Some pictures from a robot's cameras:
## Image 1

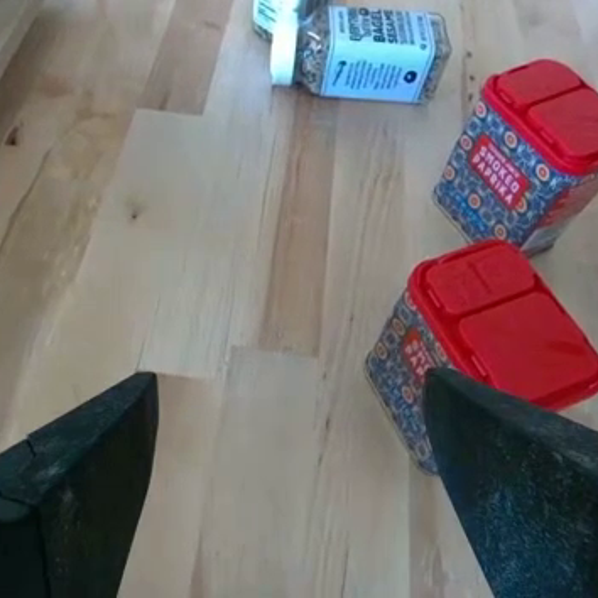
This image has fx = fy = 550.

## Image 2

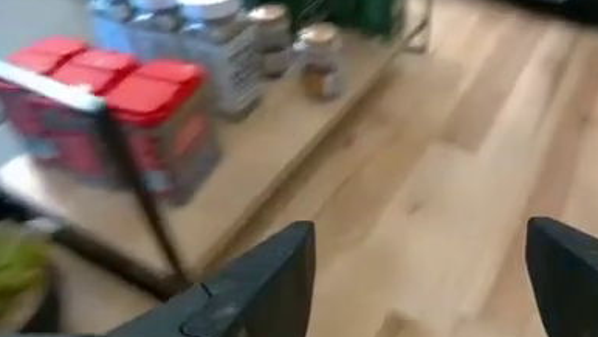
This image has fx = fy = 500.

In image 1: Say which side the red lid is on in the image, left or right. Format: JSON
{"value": "right"}
